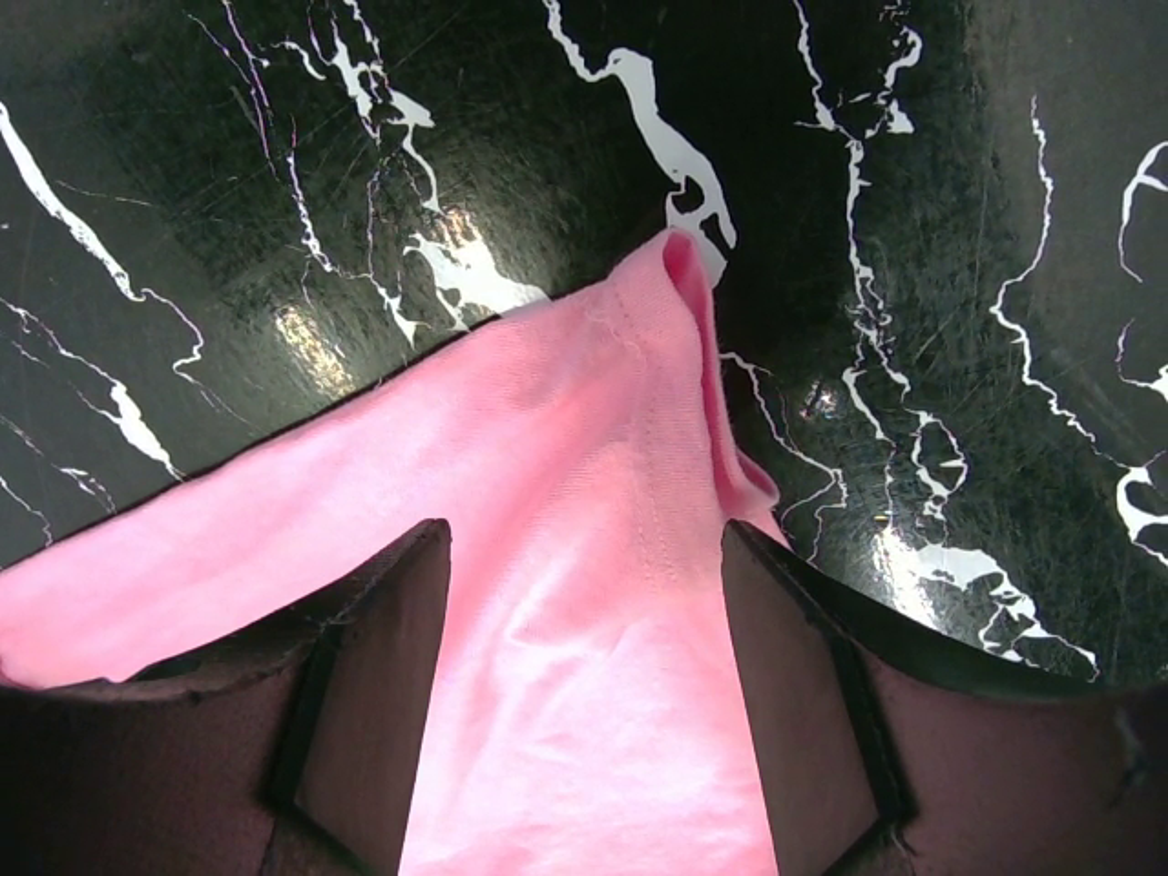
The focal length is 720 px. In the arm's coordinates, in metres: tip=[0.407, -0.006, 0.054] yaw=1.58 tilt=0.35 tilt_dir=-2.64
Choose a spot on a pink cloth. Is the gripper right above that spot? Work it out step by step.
Pink cloth: at (561, 433)
Where the gripper would land: (609, 442)
Gap right in the picture ~ -0.012 m
Gap up in the picture ~ 0.000 m
Picture right, in the arm's axes = (cos(yaw), sin(yaw)) = (cos(1.58), sin(1.58)) = (-0.009, 1.000)
Picture up, in the arm's axes = (-sin(yaw), cos(yaw)) = (-1.000, -0.009)
Move = gap right * picture right + gap up * picture up = -0.012 * (-0.009, 1.000) + 0.000 * (-1.000, -0.009) = (0.000, -0.012) m
New position = tip + move = (0.407, -0.006) + (0.000, -0.012) = (0.407, -0.018) m
Length of the move = sqrt(0.000**2 + (-0.012)**2) = 0.012 m
Lined up (within 0.02 m)? 0.012 < 0.02, so yes
